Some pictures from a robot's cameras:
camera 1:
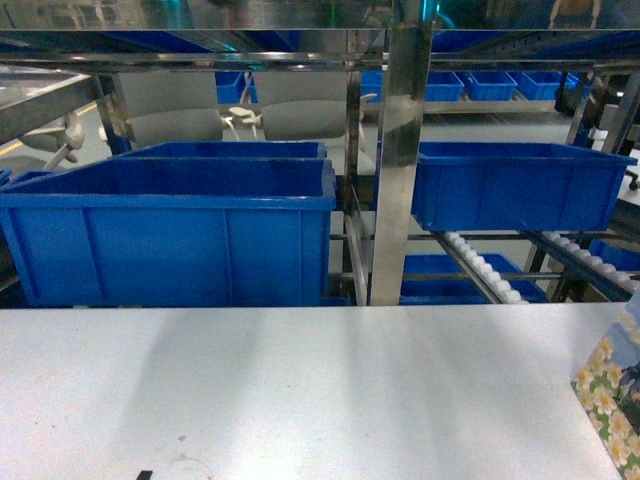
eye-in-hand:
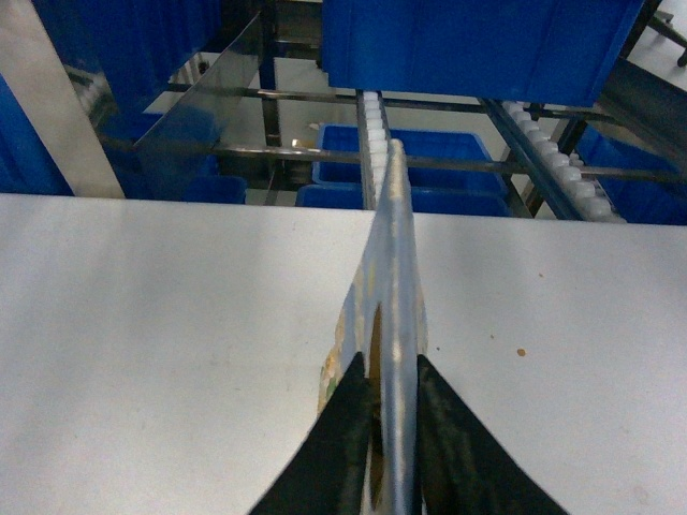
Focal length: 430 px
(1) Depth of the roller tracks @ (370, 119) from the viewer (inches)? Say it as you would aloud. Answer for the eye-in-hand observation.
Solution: twenty-three inches
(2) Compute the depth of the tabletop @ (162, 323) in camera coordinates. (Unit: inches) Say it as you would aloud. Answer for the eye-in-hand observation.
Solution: ten inches
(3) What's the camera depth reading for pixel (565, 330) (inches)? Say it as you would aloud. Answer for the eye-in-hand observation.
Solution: ten inches
